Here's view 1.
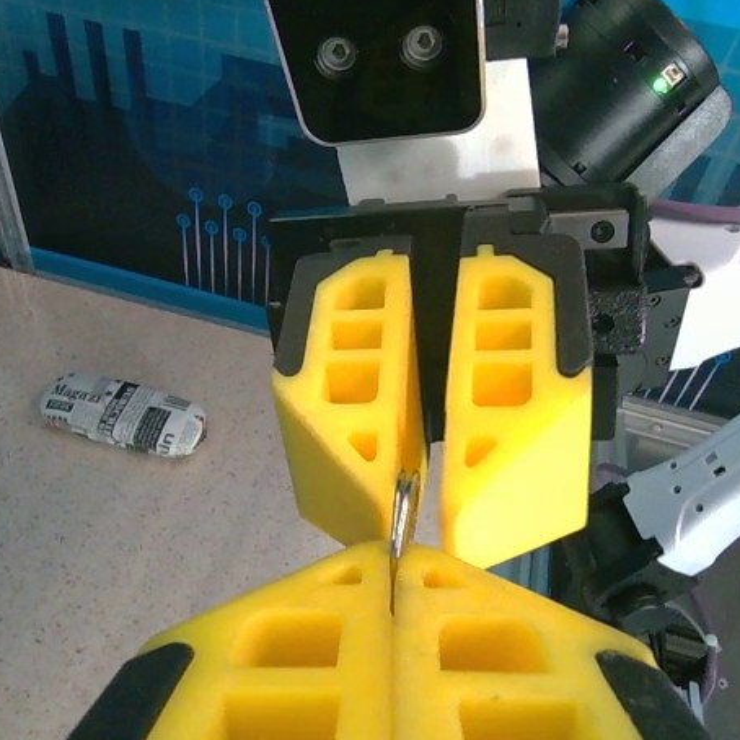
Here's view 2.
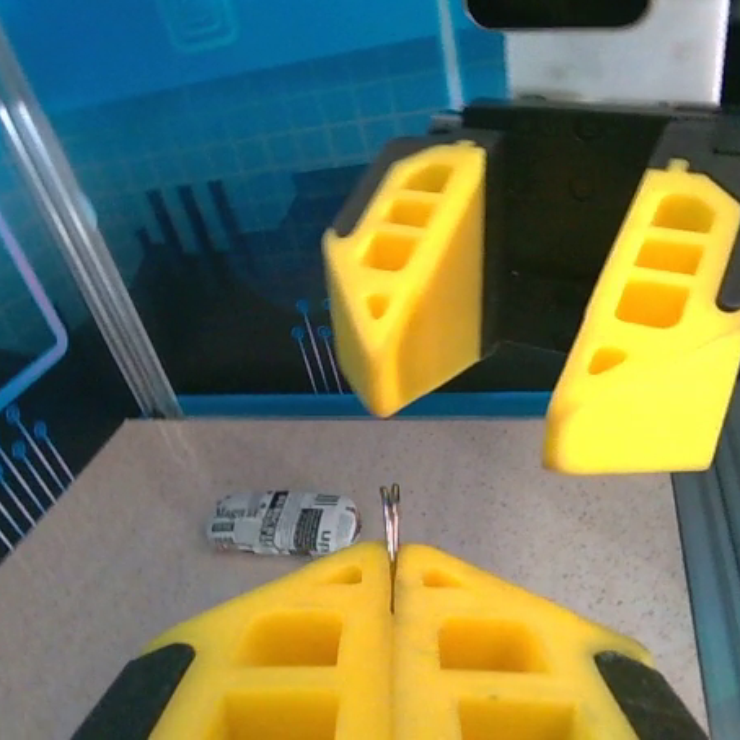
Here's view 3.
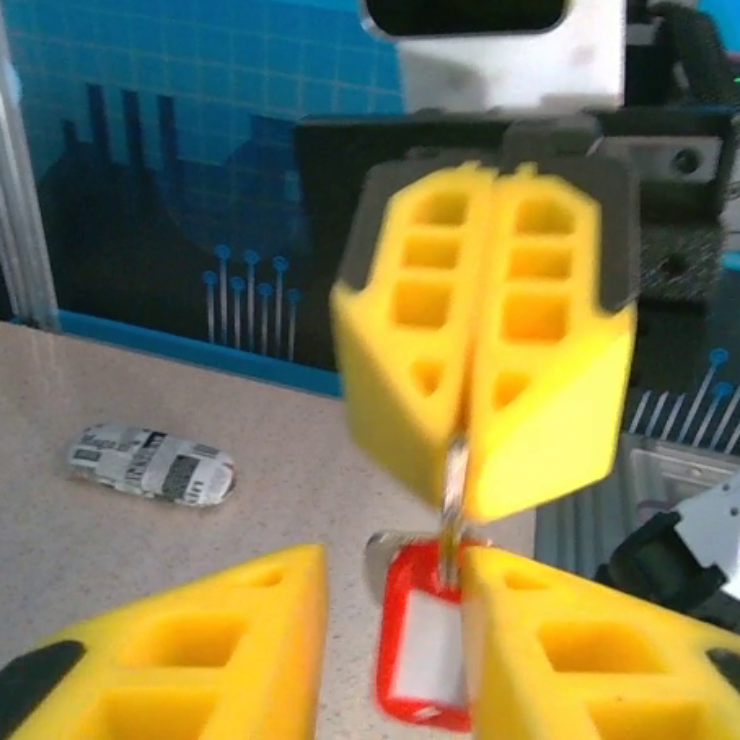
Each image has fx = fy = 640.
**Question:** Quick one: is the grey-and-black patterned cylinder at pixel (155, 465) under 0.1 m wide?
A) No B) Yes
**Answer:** B

